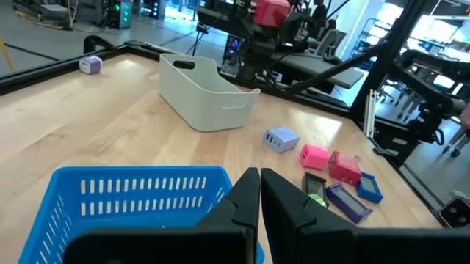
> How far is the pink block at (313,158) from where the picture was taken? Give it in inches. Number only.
16.4
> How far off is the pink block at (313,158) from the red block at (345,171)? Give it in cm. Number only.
5.8
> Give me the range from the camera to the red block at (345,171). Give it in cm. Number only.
41.0
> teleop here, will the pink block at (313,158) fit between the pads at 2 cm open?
no
